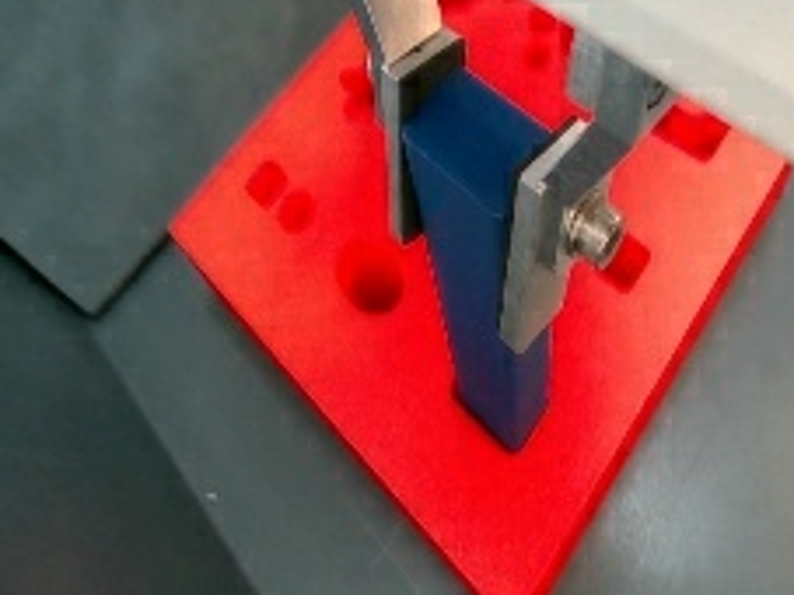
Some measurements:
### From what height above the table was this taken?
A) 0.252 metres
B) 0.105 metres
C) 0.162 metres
A)

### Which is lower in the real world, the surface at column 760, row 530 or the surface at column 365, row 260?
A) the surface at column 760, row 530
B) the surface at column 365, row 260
A)

